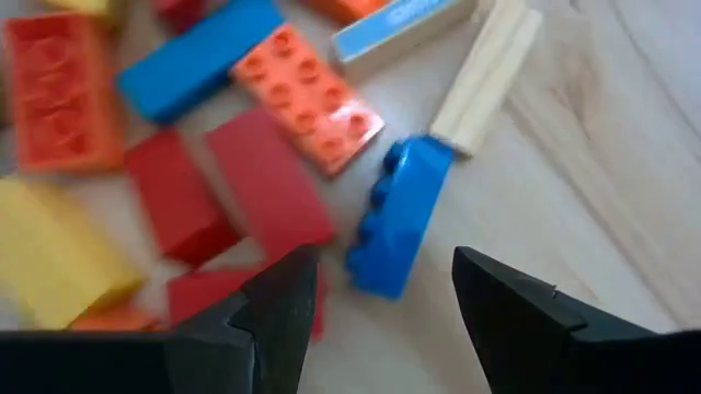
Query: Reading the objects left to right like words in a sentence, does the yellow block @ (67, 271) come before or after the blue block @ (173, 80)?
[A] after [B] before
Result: B
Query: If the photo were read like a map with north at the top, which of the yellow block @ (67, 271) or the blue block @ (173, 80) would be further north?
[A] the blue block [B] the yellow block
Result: A
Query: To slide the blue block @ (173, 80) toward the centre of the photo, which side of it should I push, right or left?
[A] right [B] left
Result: B
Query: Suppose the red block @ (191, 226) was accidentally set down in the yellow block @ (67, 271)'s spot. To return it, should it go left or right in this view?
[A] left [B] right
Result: B
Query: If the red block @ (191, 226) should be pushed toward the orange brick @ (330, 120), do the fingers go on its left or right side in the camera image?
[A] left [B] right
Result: A
